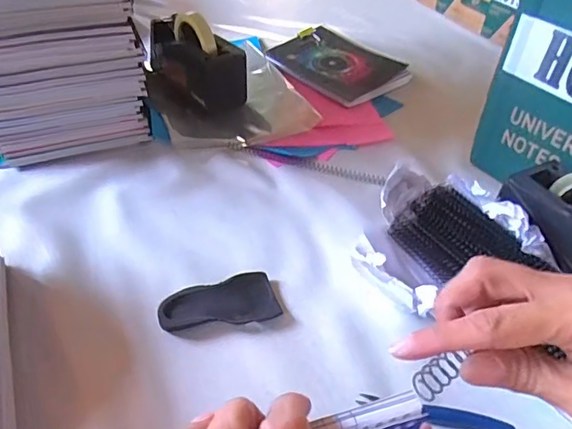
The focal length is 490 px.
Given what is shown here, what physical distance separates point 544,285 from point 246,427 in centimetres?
14.7

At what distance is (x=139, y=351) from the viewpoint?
0.466 m

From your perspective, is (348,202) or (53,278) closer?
(53,278)

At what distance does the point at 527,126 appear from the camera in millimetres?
604

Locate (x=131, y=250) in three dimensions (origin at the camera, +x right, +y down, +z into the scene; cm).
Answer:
(-17.9, 4.1, 55.9)

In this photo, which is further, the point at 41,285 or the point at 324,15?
the point at 324,15

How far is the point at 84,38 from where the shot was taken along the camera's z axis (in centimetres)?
61.0

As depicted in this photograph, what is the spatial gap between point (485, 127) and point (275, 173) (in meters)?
0.278

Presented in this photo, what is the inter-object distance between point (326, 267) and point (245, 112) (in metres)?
0.339

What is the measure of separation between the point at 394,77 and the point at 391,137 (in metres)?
0.149

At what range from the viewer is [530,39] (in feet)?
1.851

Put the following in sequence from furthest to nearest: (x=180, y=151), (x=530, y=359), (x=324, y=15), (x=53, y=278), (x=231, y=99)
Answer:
(x=324, y=15) → (x=231, y=99) → (x=180, y=151) → (x=53, y=278) → (x=530, y=359)

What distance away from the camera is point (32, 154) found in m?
0.664

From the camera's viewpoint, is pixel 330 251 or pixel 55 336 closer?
pixel 55 336

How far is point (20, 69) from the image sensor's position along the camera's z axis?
0.599m

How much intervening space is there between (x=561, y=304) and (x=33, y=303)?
47.7 centimetres

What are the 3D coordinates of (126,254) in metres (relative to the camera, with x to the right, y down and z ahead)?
(-0.182, 0.046, 0.554)

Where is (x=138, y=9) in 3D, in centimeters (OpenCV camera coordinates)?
(-34.2, -47.6, 112.3)

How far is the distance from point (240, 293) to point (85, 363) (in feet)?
0.534

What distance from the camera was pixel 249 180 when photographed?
0.656 meters

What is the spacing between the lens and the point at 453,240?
558mm

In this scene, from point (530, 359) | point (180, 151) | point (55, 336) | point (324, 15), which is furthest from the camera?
point (324, 15)

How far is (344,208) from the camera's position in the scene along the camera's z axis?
0.616m
